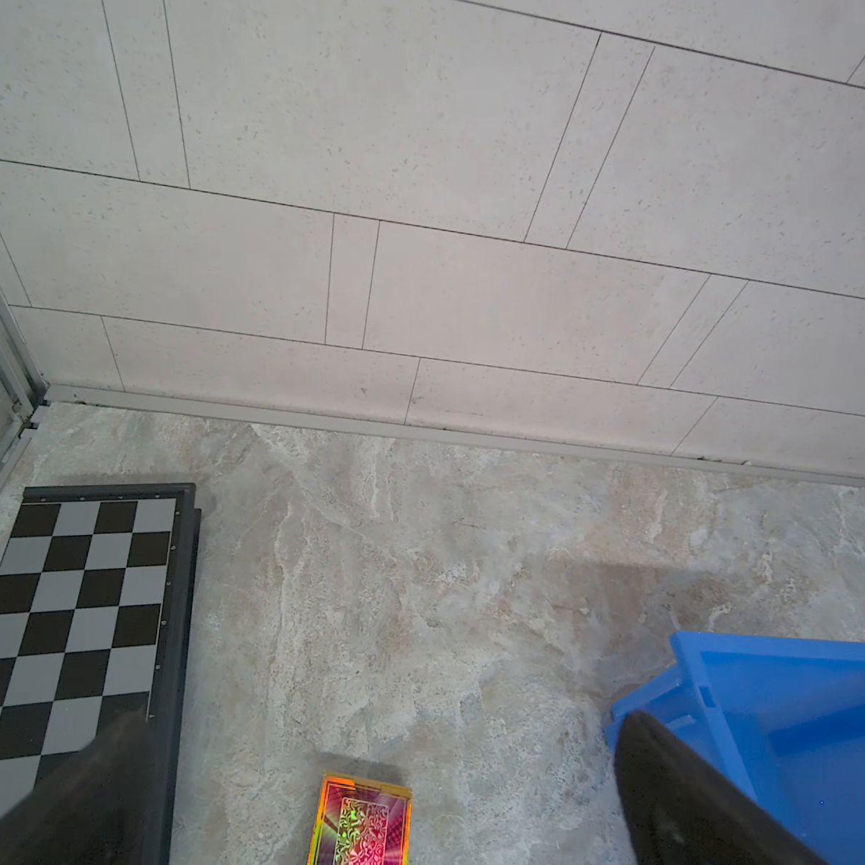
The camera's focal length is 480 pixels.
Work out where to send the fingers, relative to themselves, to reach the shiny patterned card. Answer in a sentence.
In the end effector's own frame, reaching the shiny patterned card takes a move of 1.7 centimetres left, 23.1 centimetres down and 10.5 centimetres forward.
